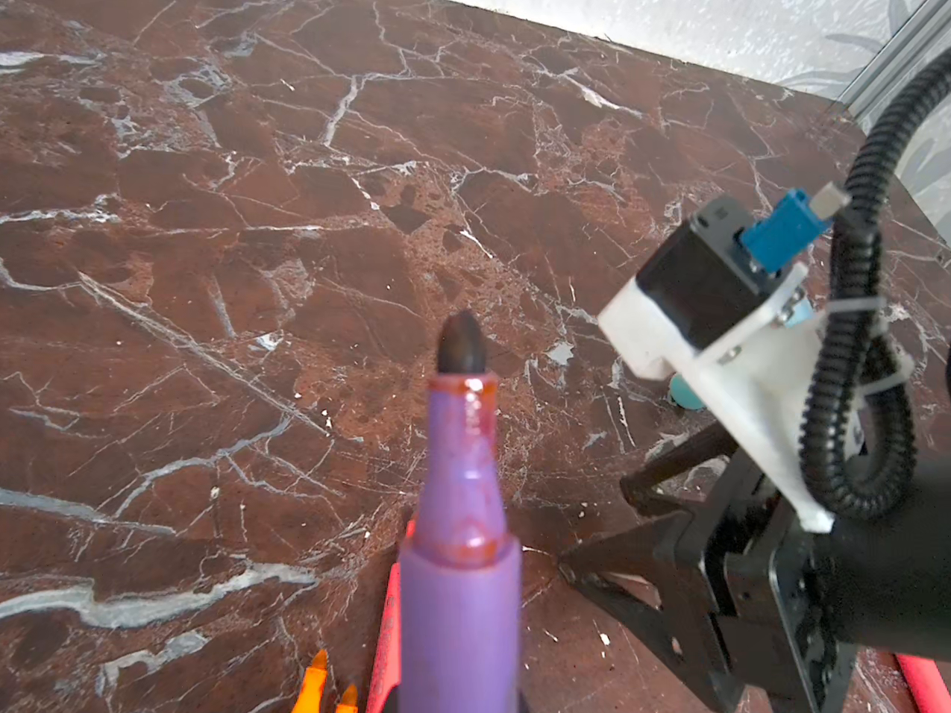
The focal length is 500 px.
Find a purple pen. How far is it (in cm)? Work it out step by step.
Position in the image: (458, 702)
Opposite edges: (400, 594), (520, 595)
Size in pixels = sqrt((520 - 400)^2 + (595 - 594)^2) = 120 px
Actual size: about 1.4 cm
Distance = focal length * actual size / size in pixels = 500 * 1.4 / 120 = 5.8 cm
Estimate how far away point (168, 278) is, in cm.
25.8
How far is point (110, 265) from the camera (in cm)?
25.1
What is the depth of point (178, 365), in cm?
24.0
